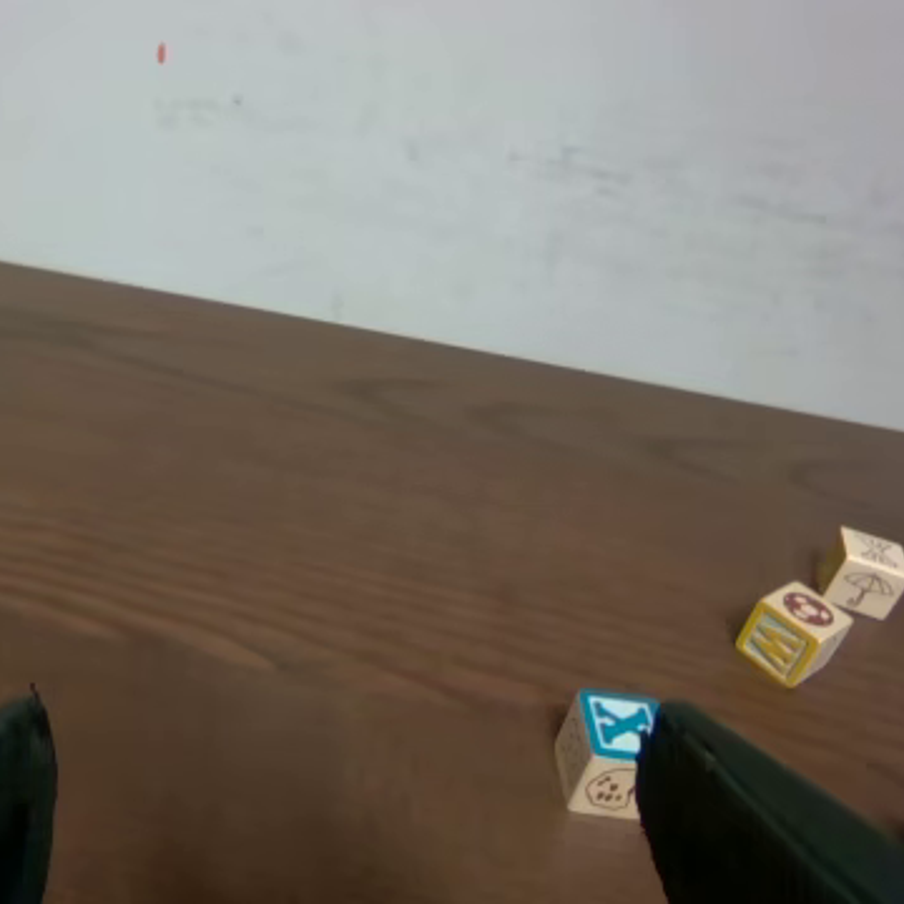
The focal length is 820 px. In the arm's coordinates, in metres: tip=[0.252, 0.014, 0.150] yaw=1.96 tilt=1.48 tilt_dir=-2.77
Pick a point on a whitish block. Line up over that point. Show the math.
Whitish block: at (608, 719)
Spot straight below the gripper: below the image
Error right in the image: about 0.115 m
Error up in the image: about 0.130 m
Image right, in the arm's axes = (cos(yaw), sin(yaw)) = (cos(1.96), sin(1.96)) = (-0.379, 0.925)
Image up, in the arm's axes = (-sin(yaw), cos(yaw)) = (-0.925, -0.379)
Move = error right * image right + error up * image up = 0.115 * (-0.379, 0.925) + 0.130 * (-0.925, -0.379) = (-0.164, 0.057) m
New position = tip + move = (0.252, 0.014) + (-0.164, 0.057) = (0.088, 0.071) m
Distance to move = sqrt((-0.164)^2 + 0.057^2) = 0.174 m
Lined up before moving (within 0.02 m)? 0.174 >= 0.02, so no
